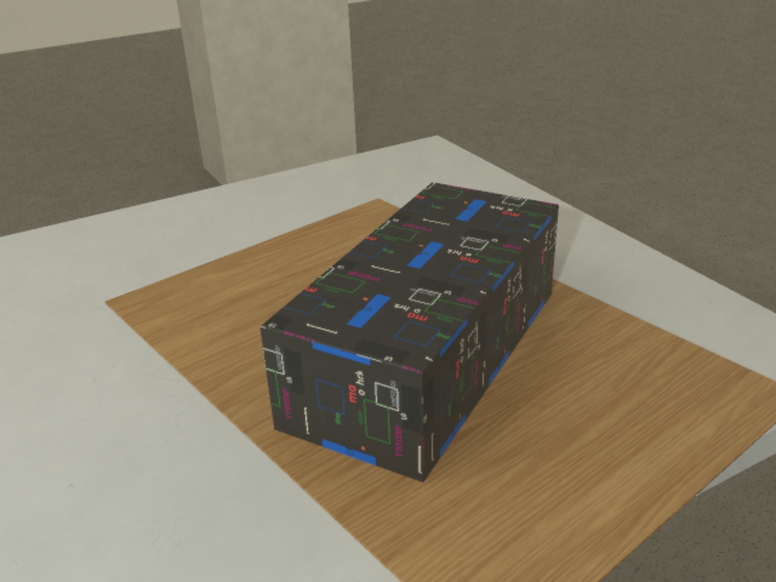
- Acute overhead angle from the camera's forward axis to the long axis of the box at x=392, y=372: 29°
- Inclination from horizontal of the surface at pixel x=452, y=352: 90°
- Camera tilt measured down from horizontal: 31°
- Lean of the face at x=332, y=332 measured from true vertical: 90°
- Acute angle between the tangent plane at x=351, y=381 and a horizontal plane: 90°
